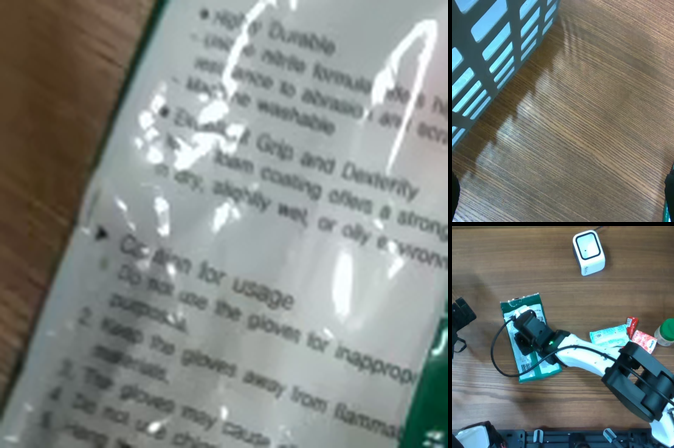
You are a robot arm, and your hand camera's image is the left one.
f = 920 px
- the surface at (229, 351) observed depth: 5.1 in
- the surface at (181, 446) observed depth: 5.0 in
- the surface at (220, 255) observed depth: 5.2 in
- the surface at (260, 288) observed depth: 5.1 in
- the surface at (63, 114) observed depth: 5.7 in
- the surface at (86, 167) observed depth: 5.6 in
